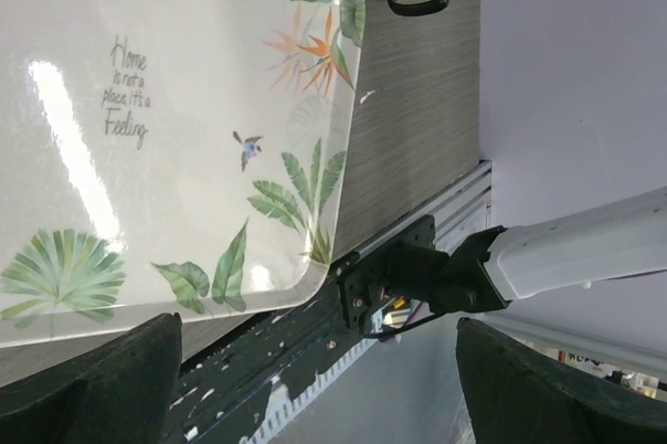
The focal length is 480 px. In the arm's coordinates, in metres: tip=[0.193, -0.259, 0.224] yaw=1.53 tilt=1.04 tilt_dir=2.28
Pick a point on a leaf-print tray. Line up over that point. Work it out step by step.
Leaf-print tray: at (103, 134)
Where the gripper would land: (44, 241)
Error right in the image ≈ 0.039 m
Error up in the image ≈ 0.061 m
Image right, in the arm's axes = (cos(yaw), sin(yaw)) = (cos(1.53), sin(1.53)) = (0.041, 0.999)
Image up, in the arm's axes = (-sin(yaw), cos(yaw)) = (-0.999, 0.041)
Move = error right × image right + error up × image up = 0.039 × (0.041, 0.999) + 0.061 × (-0.999, 0.041) = (-0.059, 0.041) m
Goal = tip + move = (0.193, -0.259) + (-0.059, 0.041) = (0.134, -0.218) m
Distance to move = √((-0.059)² + 0.041²) = 0.072 m
Lined up before moving (within 0.02 m)? 0.072 ≥ 0.02, so no
